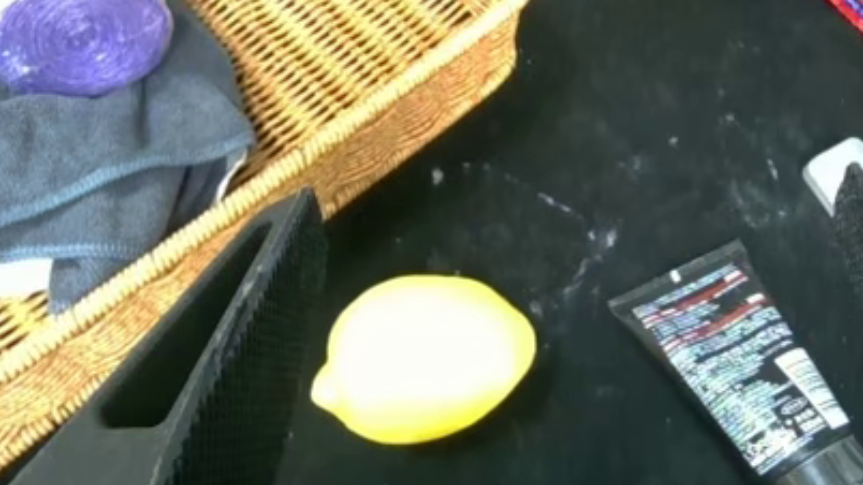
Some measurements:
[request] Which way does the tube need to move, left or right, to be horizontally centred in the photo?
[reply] left
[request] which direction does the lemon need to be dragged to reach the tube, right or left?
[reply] right
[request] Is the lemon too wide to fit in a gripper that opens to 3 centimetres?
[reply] yes
